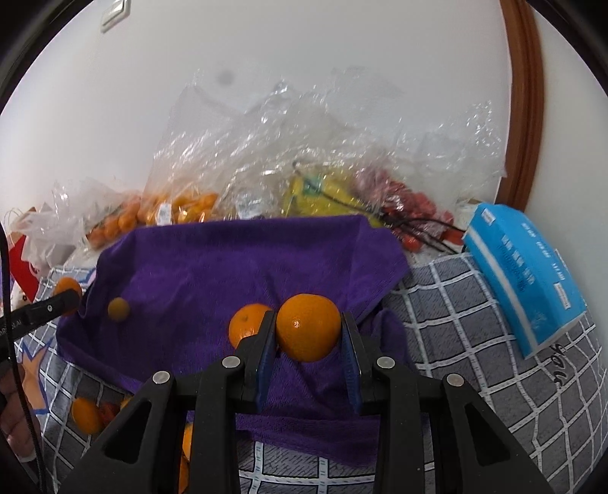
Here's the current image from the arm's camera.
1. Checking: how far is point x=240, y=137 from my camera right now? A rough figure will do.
The camera is 30 centimeters from point x=240, y=137.
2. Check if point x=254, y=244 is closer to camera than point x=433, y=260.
No
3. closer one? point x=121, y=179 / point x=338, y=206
Point x=338, y=206, I think.
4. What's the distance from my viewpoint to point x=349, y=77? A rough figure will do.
Estimated at 16 centimeters.
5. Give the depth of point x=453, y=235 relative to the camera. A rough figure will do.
25 centimeters, roughly.
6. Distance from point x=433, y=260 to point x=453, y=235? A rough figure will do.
Looks like 6 centimeters.
